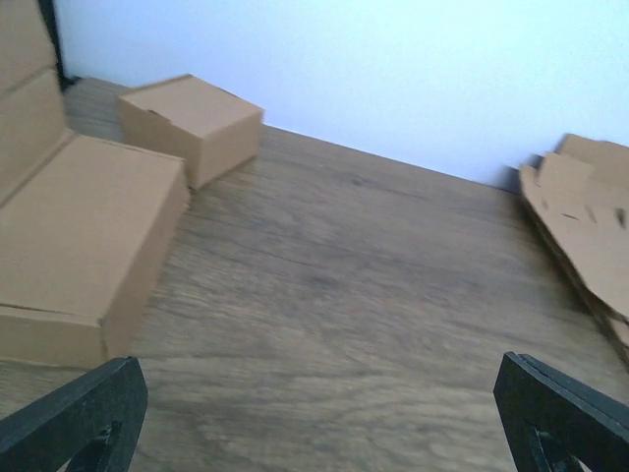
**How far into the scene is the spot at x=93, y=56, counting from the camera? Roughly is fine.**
about 0.52 m

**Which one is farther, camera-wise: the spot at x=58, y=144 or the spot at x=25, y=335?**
the spot at x=58, y=144

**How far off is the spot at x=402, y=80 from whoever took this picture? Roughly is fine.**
about 0.54 m

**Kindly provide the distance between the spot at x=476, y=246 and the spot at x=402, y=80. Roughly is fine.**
about 0.25 m

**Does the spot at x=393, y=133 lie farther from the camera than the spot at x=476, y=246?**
yes

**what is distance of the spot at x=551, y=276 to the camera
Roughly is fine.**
about 0.46 m

